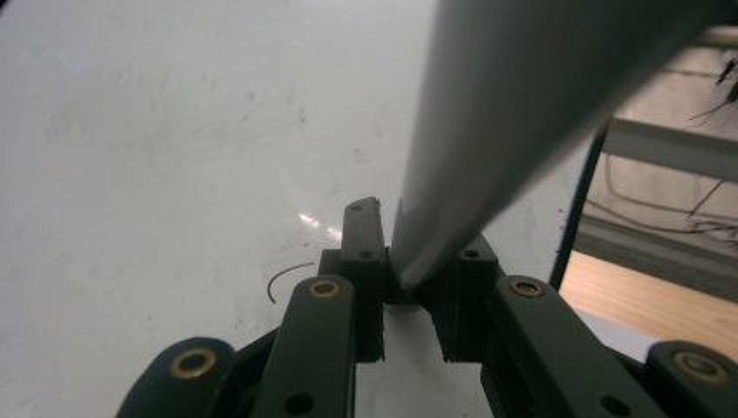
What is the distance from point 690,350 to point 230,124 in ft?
0.537

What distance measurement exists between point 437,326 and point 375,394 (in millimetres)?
38

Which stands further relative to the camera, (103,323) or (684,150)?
(684,150)

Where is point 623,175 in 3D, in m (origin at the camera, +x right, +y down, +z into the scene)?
(1.081, -0.142, 1.589)

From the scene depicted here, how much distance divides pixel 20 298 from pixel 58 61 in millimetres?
145

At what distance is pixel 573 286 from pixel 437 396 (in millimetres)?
263

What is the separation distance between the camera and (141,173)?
172 mm

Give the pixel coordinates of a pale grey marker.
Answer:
[512,112]

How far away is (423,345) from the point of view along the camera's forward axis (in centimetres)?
9.0

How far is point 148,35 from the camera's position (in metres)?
0.207

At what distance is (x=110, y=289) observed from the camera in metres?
0.155

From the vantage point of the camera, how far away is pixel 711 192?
1412mm

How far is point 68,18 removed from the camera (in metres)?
0.241

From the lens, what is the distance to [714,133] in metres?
1.303

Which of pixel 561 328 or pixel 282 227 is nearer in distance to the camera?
pixel 561 328

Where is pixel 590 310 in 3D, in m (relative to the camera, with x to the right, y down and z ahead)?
(0.170, 0.078, 0.287)

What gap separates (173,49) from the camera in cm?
19.6
